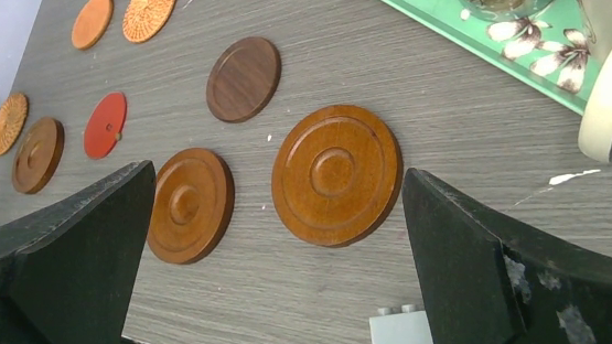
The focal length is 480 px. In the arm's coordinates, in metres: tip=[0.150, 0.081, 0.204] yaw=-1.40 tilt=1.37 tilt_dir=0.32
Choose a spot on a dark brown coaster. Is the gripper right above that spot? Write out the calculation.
Dark brown coaster: at (247, 68)
Where the gripper would land: (469, 261)
Gap right in the picture ≈ -0.178 m
Gap up in the picture ≈ 0.197 m
Picture right, in the arm's axes = (cos(yaw), sin(yaw)) = (cos(-1.40), sin(-1.40)) = (0.170, -0.985)
Picture up, in the arm's axes = (-sin(yaw), cos(yaw)) = (0.985, 0.170)
Move = gap right × picture right + gap up × picture up = -0.178 × (0.170, -0.985) + 0.197 × (0.985, 0.170) = (0.164, 0.209) m
Target = tip + move = (0.150, 0.081) + (0.164, 0.209) = (0.314, 0.290) m
Length of the move = √(0.164² + 0.209²) = 0.266 m
Lined up (within 0.02 m)? 0.266 ≥ 0.02, so no
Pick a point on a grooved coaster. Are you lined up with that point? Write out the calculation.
Grooved coaster: at (194, 194)
Where the gripper would land: (469, 261)
Gap right in the picture ≈ -0.237 m
Gap up in the picture ≈ 0.081 m
Picture right, in the arm's axes = (cos(yaw), sin(yaw)) = (cos(-1.40), sin(-1.40)) = (0.170, -0.985)
Picture up, in the arm's axes = (-sin(yaw), cos(yaw)) = (0.985, 0.170)
Move = gap right × picture right + gap up × picture up = -0.237 × (0.170, -0.985) + 0.081 × (0.985, 0.170) = (0.039, 0.247) m
Target = tip + move = (0.150, 0.081) + (0.039, 0.247) = (0.189, 0.328) m
Length of the move = √(0.039² + 0.247²) = 0.250 m
Lined up (within 0.02 m)? 0.250 ≥ 0.02, so no
